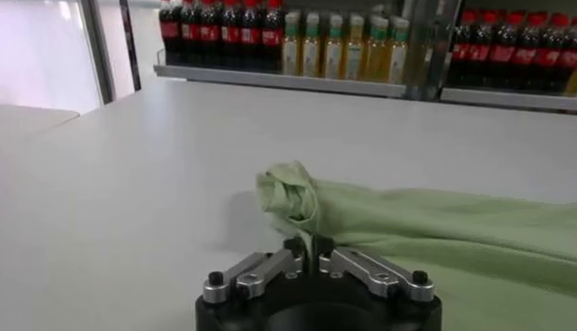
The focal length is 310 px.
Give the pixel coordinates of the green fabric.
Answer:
(307, 240)

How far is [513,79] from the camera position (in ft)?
3.363

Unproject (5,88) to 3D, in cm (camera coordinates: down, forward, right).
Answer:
(-48.0, 190.8, -176.0)

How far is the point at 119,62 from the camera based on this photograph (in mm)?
1767

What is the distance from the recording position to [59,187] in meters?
0.284

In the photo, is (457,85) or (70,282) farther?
(457,85)

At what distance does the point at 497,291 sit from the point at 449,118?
0.377 meters

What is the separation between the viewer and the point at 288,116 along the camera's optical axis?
19.61 inches

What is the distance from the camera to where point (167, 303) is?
18.4 cm

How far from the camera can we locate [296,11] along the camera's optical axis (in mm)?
1096

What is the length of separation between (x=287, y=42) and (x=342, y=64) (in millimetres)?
200

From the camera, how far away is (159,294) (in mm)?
189

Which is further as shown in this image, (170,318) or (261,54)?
(261,54)

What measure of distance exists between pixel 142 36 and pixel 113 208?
62.62 inches

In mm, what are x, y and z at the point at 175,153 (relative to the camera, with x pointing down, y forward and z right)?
(-14, 359, -132)

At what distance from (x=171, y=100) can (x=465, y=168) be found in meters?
0.463

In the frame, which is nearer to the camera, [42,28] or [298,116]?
[298,116]

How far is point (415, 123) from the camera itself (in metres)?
0.503

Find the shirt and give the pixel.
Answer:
[288, 193]
